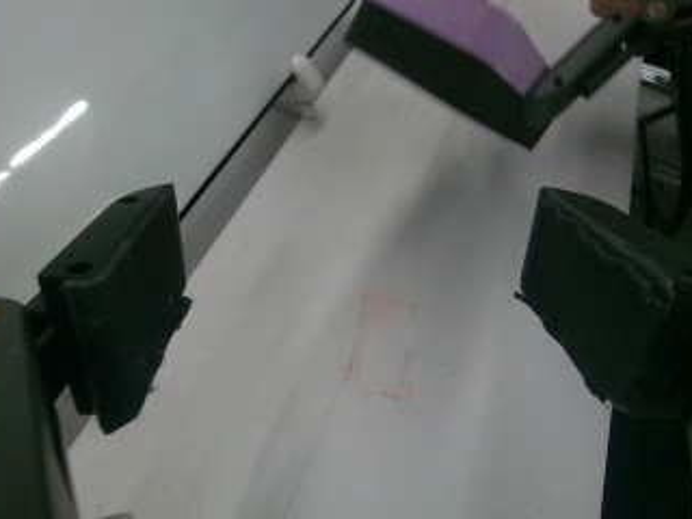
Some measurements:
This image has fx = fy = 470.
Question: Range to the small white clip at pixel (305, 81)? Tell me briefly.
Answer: Somewhere near 24.6 cm.

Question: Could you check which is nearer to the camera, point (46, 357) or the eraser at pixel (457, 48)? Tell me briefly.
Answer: That's point (46, 357).

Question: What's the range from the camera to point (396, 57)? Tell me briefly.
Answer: Around 16.3 cm.

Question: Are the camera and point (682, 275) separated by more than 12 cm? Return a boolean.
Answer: False

